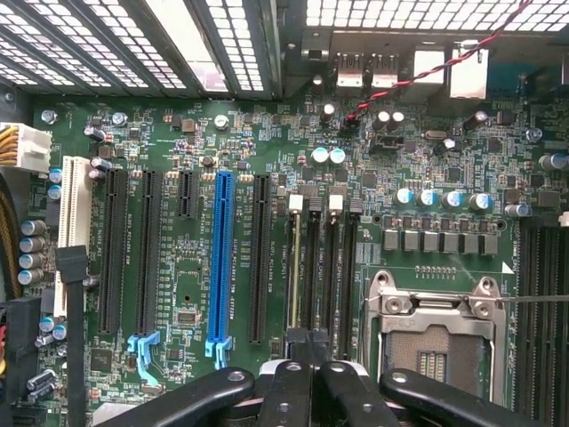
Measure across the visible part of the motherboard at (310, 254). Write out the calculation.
True size: about 26.5 cm
Edge pixels: (45, 260), (520, 250)
Size in the image = sqrt((520 - 45)^2 + (260 - 250)^2) = 475 px
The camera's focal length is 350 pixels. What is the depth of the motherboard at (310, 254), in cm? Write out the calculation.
Depth = focal length * true size / size in the image = 350 * 26.5 / 475 = 19.5 cm
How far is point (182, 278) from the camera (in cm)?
19.5
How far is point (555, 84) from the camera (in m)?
0.170
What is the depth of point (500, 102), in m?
0.190
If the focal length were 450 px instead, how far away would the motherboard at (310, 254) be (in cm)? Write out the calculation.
Depth = focal length * true size / size in the image = 450 * 26.5 / 475 = 25.1 cm
